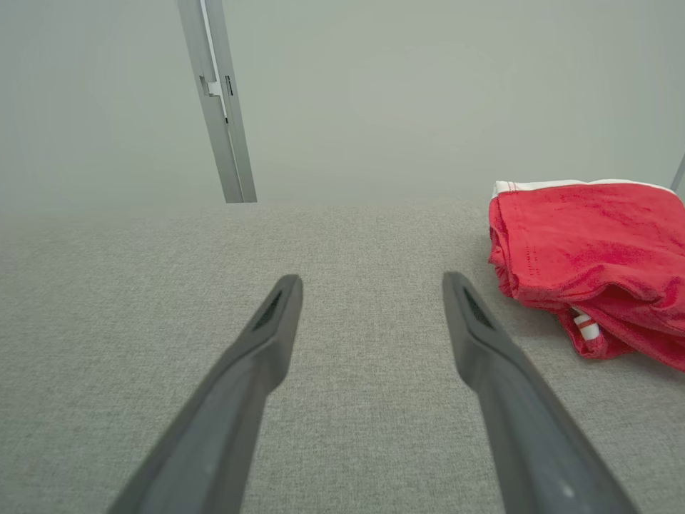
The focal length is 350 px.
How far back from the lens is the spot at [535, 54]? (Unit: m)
0.623
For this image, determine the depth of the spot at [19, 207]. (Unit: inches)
33.3
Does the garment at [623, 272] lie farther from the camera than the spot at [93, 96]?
no
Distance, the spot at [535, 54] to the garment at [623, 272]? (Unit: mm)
597
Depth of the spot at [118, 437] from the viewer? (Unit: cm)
20.3
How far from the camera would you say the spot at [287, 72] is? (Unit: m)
0.671
